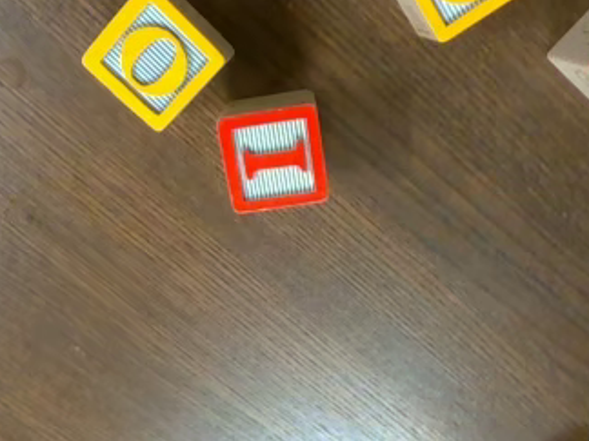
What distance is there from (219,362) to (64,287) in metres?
0.067

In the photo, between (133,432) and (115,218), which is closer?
(115,218)

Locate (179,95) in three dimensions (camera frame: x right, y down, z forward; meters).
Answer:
(-0.033, -0.036, 0.169)

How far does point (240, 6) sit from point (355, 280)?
10.5 centimetres

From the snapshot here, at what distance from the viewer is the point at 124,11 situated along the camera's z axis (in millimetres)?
161

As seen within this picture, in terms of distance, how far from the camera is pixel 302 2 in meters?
0.189

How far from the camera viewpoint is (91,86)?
198 millimetres

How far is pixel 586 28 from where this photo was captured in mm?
183

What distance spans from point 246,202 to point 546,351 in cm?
13.6

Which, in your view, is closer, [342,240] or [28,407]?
[342,240]

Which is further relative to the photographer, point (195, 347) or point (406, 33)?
point (195, 347)

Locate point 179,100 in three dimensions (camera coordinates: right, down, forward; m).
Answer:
(-0.033, -0.035, 0.169)

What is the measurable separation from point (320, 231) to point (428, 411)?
91 mm

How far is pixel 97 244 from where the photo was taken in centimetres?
21.8

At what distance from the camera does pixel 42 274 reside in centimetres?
22.3

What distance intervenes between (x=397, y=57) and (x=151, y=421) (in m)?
0.175

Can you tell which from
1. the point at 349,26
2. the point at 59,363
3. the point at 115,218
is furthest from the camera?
the point at 59,363

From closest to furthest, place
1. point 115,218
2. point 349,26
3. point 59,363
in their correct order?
1. point 349,26
2. point 115,218
3. point 59,363

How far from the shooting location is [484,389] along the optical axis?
23.8 centimetres

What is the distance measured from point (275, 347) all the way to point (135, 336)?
0.183 ft

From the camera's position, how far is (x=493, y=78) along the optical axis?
197mm

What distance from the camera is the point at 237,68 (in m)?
0.196

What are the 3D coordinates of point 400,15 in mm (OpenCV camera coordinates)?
(33, -65, 190)
